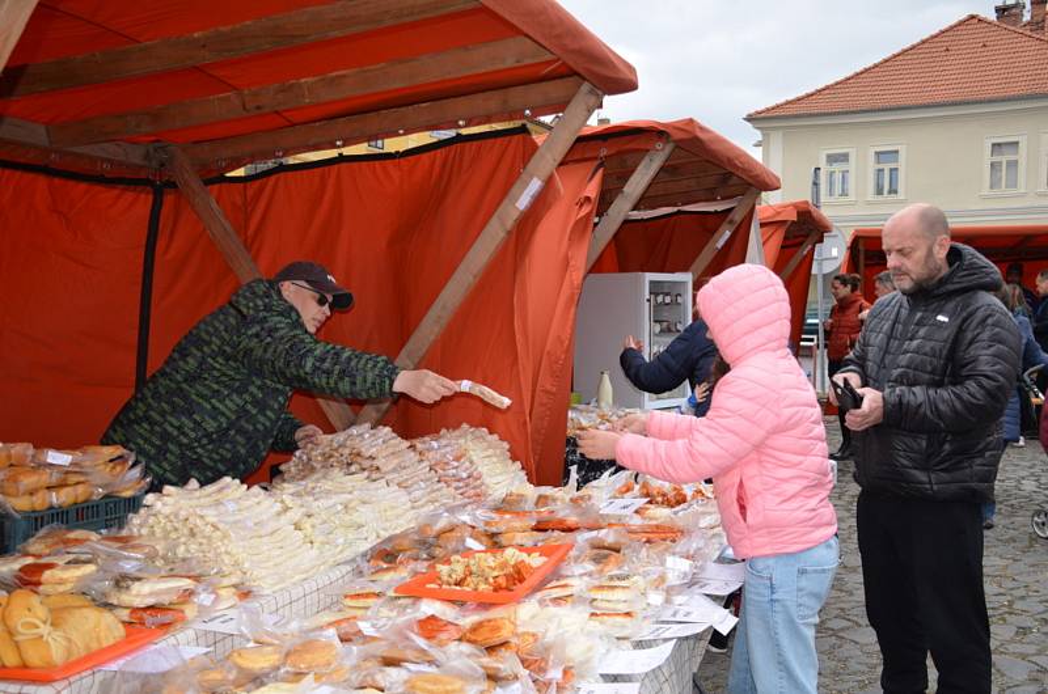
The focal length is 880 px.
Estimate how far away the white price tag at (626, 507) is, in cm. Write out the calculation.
Opposite edges: (599, 512), (648, 500)
Real size ≈ 22.9 cm
Apparent size = √((648 - 599)² + (512 - 500)²) = 50 px
Distance from the camera = focal length × real size / apparent size = 880 × 22.9 / 50 = 403.0 cm
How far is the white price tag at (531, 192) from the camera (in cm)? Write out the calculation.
Opposite edges: (540, 179), (518, 209)
Real size ≈ 19.3 cm
Apparent size = √((540 - 518)² + (209 - 179)²) = 37 px
Distance from the camera = focal length × real size / apparent size = 880 × 19.3 / 37 = 459.0 cm
